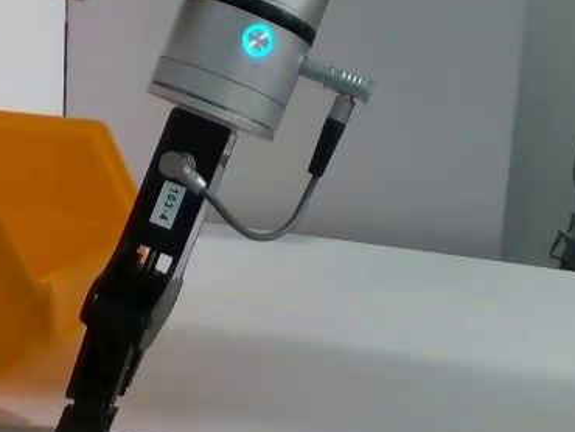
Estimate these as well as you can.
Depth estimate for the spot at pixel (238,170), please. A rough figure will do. About 84 cm from the camera.
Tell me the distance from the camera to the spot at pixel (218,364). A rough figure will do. 51 cm from the camera.
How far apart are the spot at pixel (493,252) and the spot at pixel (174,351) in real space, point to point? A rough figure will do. Best guess: 37 cm.
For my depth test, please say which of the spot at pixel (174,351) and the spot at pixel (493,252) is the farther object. The spot at pixel (493,252) is further away.
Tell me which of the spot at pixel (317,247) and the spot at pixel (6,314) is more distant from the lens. I'd go with the spot at pixel (317,247).
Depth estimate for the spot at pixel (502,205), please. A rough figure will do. 81 cm from the camera.
